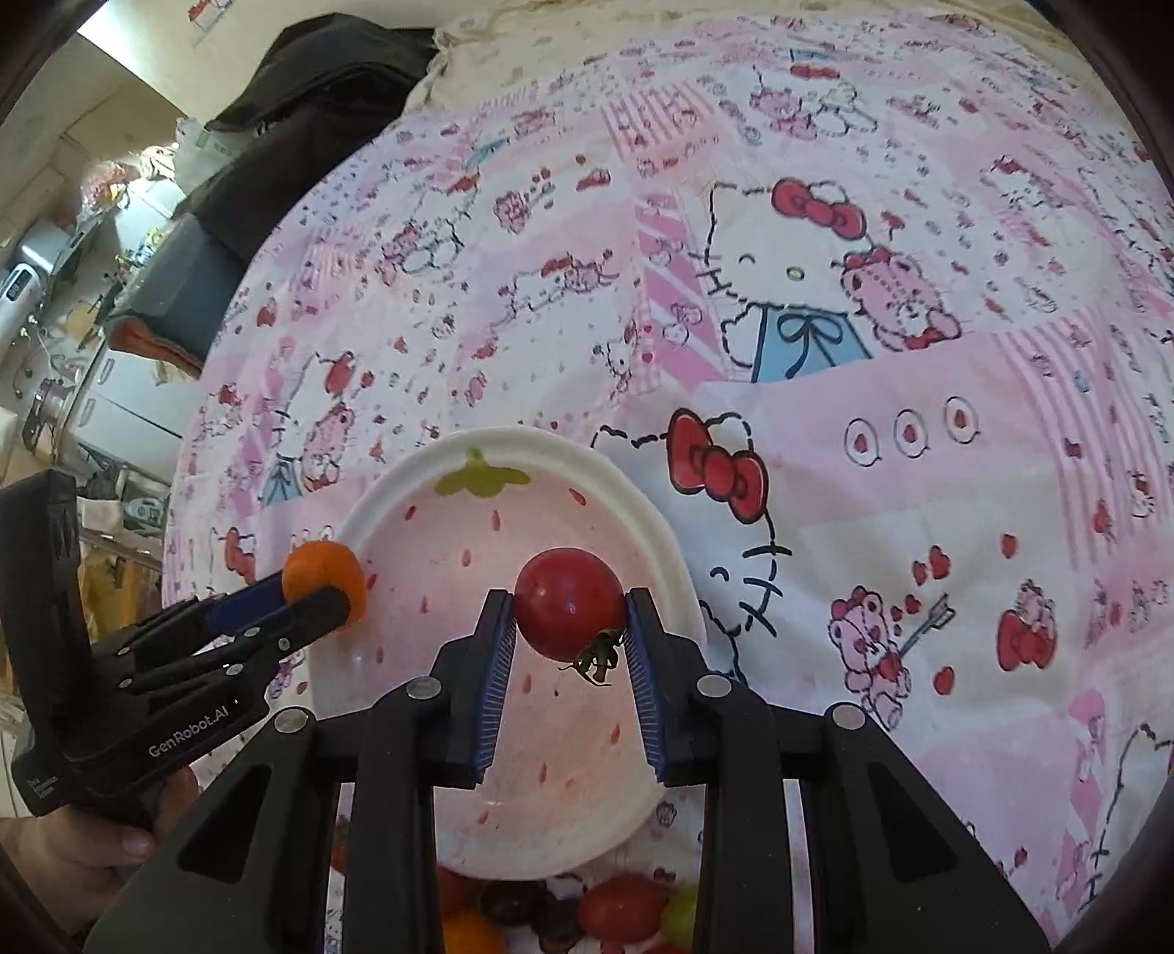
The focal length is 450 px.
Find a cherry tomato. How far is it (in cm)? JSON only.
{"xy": [569, 613], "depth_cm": 11.0}
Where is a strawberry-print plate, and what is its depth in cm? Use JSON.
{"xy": [513, 448], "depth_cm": 19.8}
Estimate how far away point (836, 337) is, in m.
0.152
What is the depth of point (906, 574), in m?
0.122
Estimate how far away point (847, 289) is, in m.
0.156
